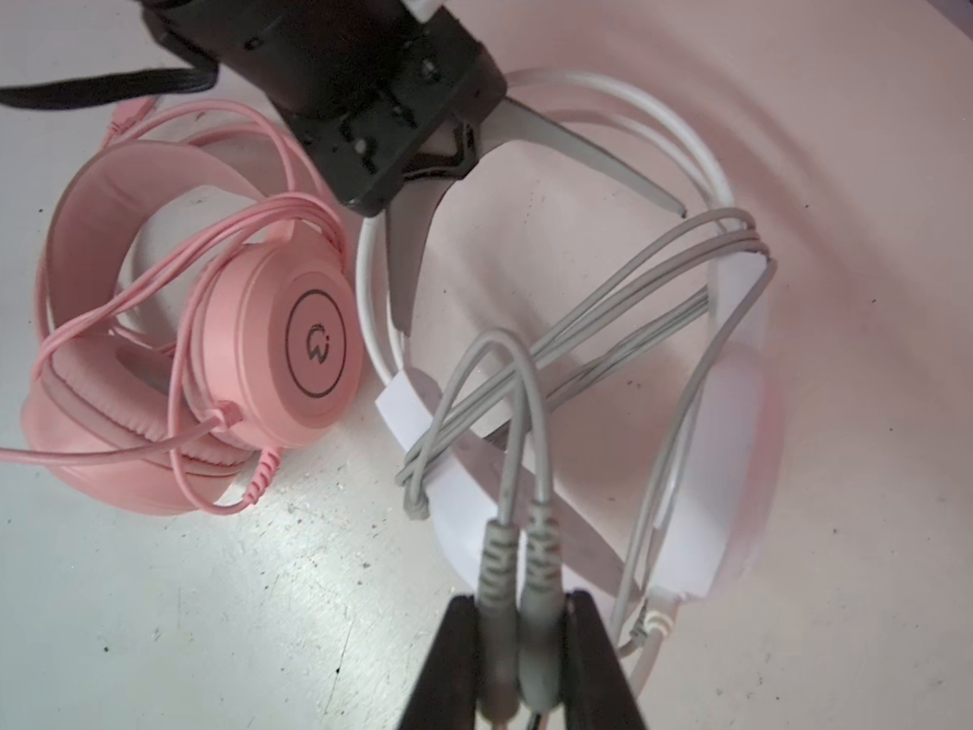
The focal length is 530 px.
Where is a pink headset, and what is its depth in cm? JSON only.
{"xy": [258, 371], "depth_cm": 23.2}
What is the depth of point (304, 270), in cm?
26.2
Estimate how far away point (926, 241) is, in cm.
31.2
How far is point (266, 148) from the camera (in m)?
0.354
